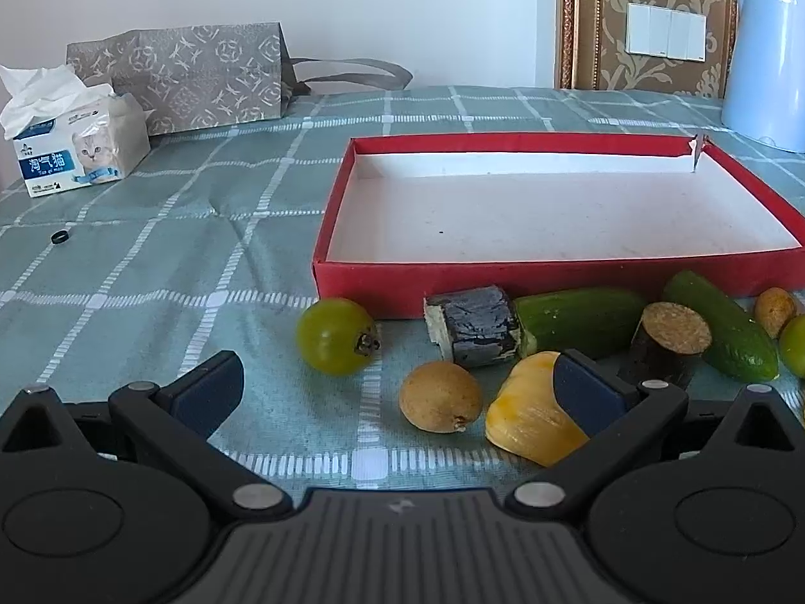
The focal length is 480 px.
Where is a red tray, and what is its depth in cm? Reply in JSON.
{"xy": [566, 271], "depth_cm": 21.3}
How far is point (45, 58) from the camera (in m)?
0.73
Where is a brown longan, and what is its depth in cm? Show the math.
Position in the image: (440, 395)
Edges: (398, 397), (483, 397)
Size in pixels = 483 - 398 = 85 px
Actual size ≈ 3.2 cm
Depth = focal length · actual size / size in pixels = 480 · 3.2 / 85 = 18.1 cm
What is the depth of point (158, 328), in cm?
23.4
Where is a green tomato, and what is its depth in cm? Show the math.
Position in the image: (336, 336)
Edges: (295, 339), (378, 335)
Size in pixels = √((378 - 295)² + (339 - 335)²) = 83 px
Actual size ≈ 3.5 cm
Depth = focal length · actual size / size in pixels = 480 · 3.5 / 83 = 20.2 cm
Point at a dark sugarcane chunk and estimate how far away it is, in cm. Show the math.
Position in the image: (473, 326)
Edges: (466, 290), (479, 366)
Size in pixels = √((479 - 466)² + (366 - 290)²) = 77 px
Actual size ≈ 3.3 cm
Depth = focal length · actual size / size in pixels = 480 · 3.3 / 77 = 20.6 cm
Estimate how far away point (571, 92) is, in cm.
66.4
